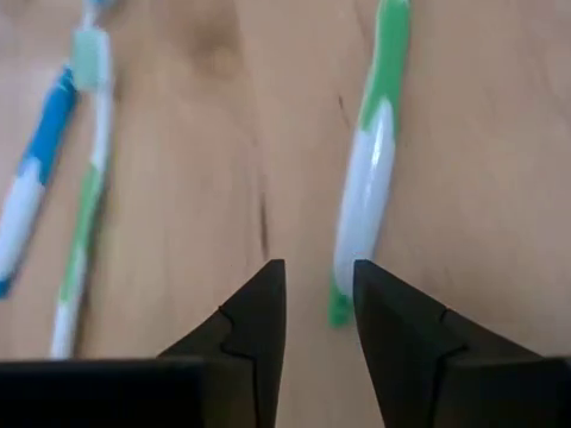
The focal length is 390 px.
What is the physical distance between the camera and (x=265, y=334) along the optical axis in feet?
0.218

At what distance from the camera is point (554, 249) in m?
0.103

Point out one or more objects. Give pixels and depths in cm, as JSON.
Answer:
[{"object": "brush", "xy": [366, 178], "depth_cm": 12.2}]

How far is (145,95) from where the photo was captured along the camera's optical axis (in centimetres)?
17.9

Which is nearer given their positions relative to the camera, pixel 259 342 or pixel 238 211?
pixel 259 342

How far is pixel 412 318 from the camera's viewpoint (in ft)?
0.232

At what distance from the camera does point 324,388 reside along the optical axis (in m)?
0.120

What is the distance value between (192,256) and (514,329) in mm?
109

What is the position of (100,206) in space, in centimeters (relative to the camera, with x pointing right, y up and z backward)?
(-8.5, 0.4, -17.6)

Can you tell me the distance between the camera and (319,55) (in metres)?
0.145

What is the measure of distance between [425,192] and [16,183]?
0.189 metres

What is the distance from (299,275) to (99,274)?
3.69 inches

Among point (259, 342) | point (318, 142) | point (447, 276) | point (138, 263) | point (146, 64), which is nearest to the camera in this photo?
point (259, 342)

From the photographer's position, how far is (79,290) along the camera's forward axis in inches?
6.55

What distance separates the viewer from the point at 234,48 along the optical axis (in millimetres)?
162

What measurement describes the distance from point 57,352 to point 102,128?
0.101 meters

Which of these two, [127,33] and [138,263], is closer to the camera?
[138,263]

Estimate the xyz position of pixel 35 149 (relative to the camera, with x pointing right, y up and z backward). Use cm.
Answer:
(-12.4, 3.2, -18.9)
